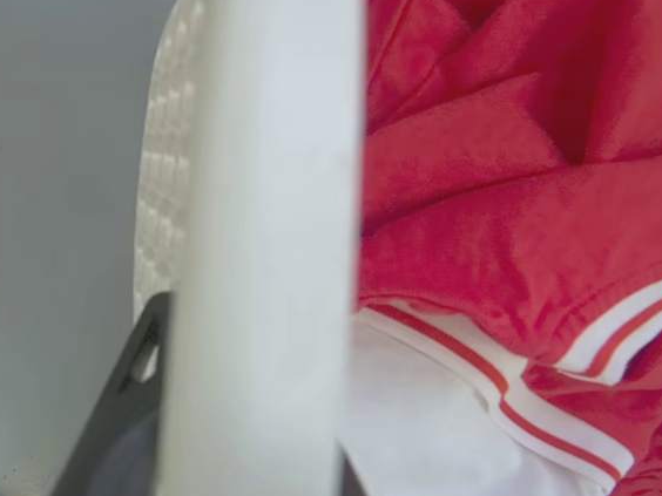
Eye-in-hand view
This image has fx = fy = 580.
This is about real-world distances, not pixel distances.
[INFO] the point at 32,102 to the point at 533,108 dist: 10.8 inches
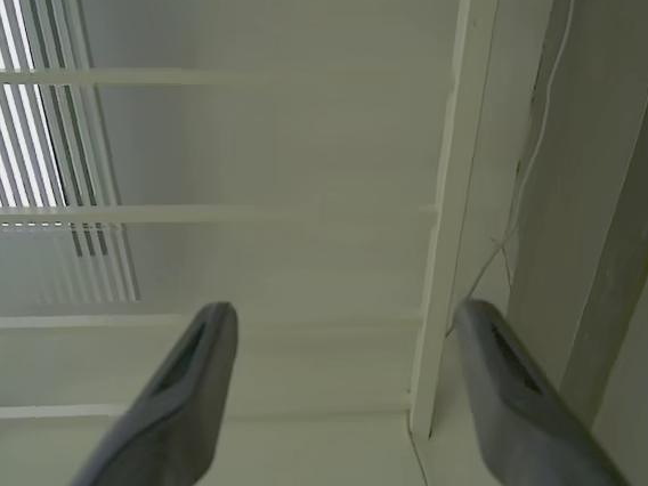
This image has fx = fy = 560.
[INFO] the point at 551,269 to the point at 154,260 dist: 27.6 inches
